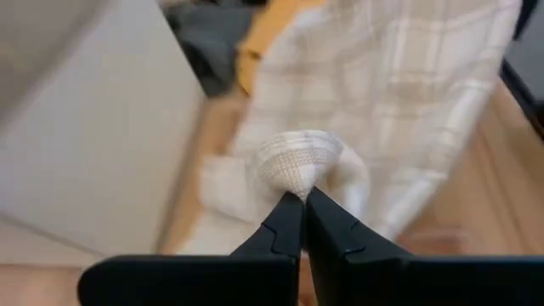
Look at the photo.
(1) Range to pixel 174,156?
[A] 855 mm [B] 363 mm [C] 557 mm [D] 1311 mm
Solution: [B]
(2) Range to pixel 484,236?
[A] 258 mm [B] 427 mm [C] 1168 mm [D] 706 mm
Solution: [A]
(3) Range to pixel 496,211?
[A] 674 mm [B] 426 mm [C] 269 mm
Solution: [C]
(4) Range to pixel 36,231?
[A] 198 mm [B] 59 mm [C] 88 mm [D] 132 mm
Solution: [A]
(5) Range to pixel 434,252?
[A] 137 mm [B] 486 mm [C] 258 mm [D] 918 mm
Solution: [C]
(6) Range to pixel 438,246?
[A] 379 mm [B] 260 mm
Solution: [B]
